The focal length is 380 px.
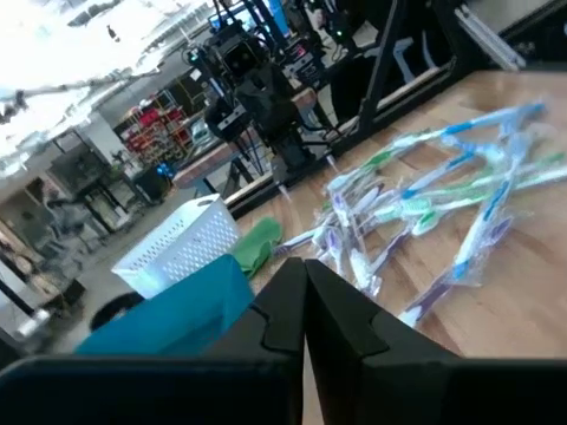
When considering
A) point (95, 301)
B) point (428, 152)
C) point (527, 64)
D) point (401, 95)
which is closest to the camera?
point (428, 152)

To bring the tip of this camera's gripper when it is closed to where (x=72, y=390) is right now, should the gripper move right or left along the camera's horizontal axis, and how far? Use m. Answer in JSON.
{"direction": "left", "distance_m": 0.026}

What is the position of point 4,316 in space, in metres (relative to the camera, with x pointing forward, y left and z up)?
(3.692, 2.794, -1.044)

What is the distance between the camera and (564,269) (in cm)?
27.6

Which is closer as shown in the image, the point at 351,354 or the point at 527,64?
the point at 351,354

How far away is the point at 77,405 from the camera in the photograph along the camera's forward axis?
3.4 cm

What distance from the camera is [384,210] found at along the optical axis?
17.93 inches

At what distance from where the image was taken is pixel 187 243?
0.604 m

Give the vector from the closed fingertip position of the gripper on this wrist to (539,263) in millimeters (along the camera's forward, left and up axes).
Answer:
(183, -187, -19)

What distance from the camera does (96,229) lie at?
4.952 meters

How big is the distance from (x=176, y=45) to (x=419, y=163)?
178.98 inches

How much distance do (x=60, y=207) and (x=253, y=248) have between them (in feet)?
16.576

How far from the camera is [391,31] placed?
706 millimetres

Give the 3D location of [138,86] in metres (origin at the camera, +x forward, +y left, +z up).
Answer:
(4.620, 1.773, 1.537)

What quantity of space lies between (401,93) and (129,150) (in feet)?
15.160

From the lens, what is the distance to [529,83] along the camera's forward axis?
1.815ft

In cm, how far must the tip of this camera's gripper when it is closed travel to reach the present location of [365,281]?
27.8

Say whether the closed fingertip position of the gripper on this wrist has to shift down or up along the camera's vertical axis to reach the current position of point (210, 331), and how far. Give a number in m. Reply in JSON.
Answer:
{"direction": "down", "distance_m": 0.129}

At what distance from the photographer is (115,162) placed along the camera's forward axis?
15.850ft

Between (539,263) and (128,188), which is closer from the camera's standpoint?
(539,263)

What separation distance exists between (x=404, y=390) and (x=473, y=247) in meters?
0.314

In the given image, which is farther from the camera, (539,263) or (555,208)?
(555,208)

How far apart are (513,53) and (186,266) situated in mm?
630

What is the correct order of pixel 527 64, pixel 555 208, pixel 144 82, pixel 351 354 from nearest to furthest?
pixel 351 354 < pixel 555 208 < pixel 527 64 < pixel 144 82

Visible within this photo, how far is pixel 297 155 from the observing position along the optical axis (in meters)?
0.752

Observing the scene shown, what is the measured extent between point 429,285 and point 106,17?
5.066 metres

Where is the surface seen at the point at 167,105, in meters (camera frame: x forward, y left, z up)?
(4.693, 1.444, 1.322)
